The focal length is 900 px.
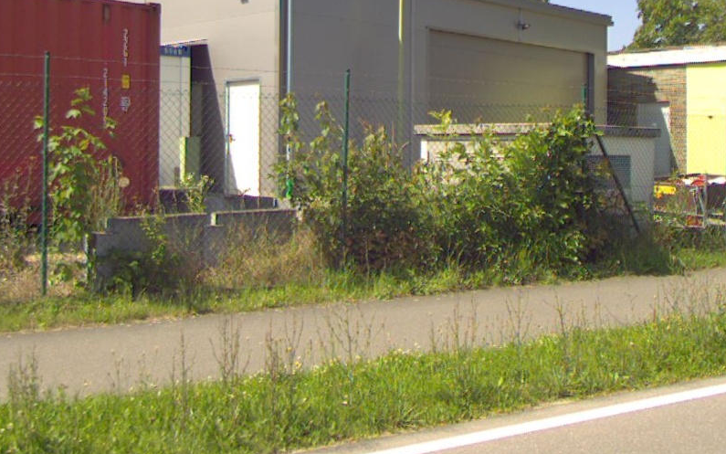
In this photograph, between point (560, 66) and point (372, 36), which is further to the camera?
point (560, 66)

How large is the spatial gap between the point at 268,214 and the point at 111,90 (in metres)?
2.79

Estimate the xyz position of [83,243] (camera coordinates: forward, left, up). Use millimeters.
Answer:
(7819, 2457, -138)

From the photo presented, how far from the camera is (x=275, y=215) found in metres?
9.41

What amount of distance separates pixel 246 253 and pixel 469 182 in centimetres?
274

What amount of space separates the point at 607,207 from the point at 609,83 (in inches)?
611

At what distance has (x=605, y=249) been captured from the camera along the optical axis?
35.6 ft

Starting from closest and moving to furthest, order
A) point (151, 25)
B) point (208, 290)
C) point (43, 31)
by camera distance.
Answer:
point (208, 290)
point (43, 31)
point (151, 25)

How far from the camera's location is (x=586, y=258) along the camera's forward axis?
10.7 metres

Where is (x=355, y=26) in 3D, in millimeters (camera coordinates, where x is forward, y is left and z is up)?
(17576, 157, 3821)

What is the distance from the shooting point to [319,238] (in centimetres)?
897

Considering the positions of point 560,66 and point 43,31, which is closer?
point 43,31

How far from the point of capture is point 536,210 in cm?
1026

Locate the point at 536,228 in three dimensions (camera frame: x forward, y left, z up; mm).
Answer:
(10205, -1924, -8)

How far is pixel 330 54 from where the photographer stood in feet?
56.3

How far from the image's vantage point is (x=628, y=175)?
1211 centimetres

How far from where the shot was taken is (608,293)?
8.94m

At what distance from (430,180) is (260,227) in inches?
129

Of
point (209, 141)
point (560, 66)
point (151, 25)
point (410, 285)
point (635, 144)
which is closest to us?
point (410, 285)

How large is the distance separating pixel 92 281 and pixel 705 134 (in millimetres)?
20213

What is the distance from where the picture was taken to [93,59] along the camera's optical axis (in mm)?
10400

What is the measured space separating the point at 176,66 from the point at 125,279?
32.6ft

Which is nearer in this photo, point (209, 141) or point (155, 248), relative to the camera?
point (155, 248)
